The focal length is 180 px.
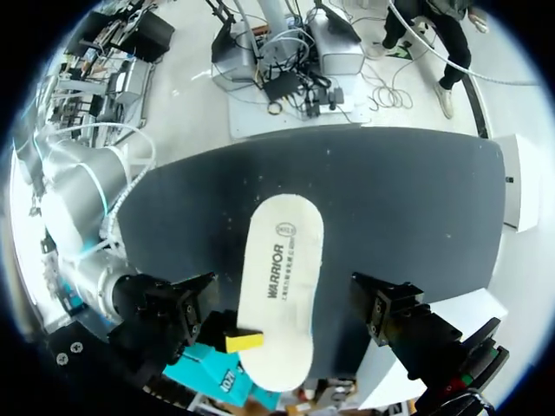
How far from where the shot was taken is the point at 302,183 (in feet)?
1.000

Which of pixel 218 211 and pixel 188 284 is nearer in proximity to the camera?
pixel 188 284

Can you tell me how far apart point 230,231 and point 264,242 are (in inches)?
8.42

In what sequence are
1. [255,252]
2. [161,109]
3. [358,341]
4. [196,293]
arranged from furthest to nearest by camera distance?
[161,109] → [358,341] → [255,252] → [196,293]

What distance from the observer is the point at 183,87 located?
3.510 ft

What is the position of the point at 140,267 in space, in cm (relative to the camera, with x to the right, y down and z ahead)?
(-47.1, 18.1, 45.4)

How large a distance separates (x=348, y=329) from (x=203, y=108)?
4.738 ft

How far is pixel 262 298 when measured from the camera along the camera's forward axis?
0.509 ft

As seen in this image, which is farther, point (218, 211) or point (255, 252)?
point (218, 211)

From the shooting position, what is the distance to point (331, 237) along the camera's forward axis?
313 millimetres

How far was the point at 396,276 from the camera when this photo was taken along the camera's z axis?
0.300m

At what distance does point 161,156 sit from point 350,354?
1.691 m

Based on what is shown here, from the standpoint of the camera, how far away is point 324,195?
0.989 feet

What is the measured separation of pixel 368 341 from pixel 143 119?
2.098 m

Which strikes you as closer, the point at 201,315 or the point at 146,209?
the point at 201,315

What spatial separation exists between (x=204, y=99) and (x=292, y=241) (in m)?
1.370

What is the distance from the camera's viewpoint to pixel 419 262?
0.285 m

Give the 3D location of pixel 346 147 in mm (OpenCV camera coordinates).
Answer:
(106, -108, 279)

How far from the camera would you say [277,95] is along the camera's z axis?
86.2cm

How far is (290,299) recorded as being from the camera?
15.3cm

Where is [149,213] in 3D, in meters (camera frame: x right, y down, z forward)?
(-0.356, 0.002, 0.396)

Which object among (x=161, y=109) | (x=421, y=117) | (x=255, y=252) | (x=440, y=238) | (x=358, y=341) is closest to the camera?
(x=255, y=252)

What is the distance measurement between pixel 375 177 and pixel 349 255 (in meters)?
0.146
